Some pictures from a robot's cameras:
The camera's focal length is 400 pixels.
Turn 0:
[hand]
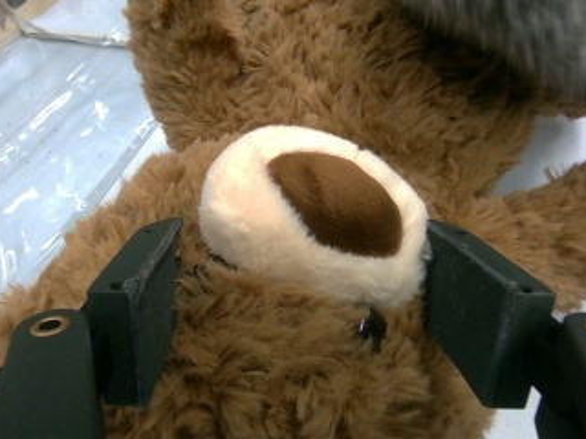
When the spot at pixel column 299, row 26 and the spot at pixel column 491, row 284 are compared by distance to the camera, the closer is the spot at pixel column 491, row 284.
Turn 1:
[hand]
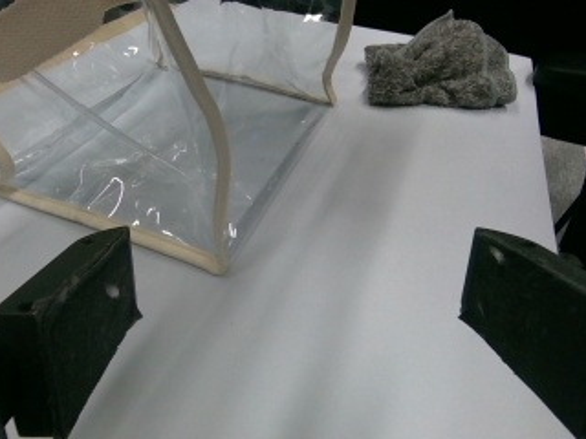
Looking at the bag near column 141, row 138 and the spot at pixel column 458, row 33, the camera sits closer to the bag near column 141, row 138.
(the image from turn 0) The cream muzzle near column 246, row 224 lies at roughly 3.7 inches from the camera.
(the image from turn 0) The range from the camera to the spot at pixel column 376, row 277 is 3.6 inches.
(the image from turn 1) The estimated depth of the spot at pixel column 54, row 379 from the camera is 2.3 inches.
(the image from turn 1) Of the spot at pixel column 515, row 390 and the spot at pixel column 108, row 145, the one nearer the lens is the spot at pixel column 515, row 390.
